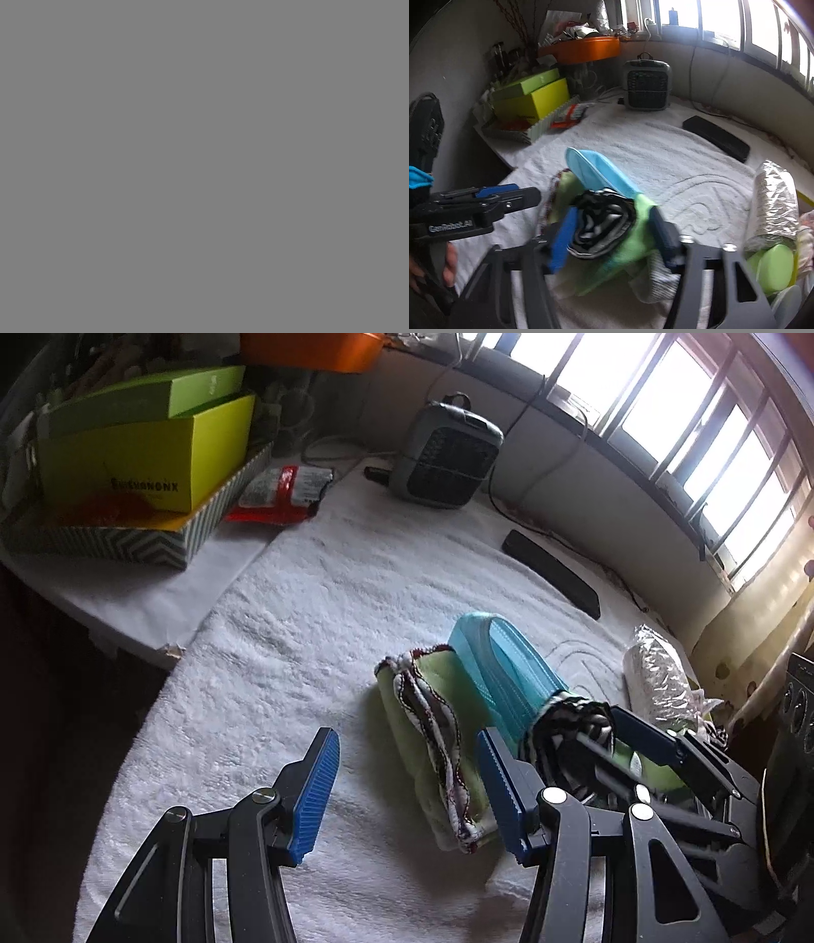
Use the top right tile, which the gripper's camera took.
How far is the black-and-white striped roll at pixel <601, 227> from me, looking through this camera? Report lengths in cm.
11.2 centimetres.
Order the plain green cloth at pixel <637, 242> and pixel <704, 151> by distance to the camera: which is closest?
Closer: the plain green cloth at pixel <637, 242>
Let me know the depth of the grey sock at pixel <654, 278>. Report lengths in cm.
Depth: 8.9 centimetres.
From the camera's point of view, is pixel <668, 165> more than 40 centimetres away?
nope
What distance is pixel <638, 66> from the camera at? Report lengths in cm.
28.2 centimetres, roughly.
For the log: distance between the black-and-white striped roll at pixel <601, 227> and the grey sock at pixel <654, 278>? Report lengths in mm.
Approximately 57 millimetres.
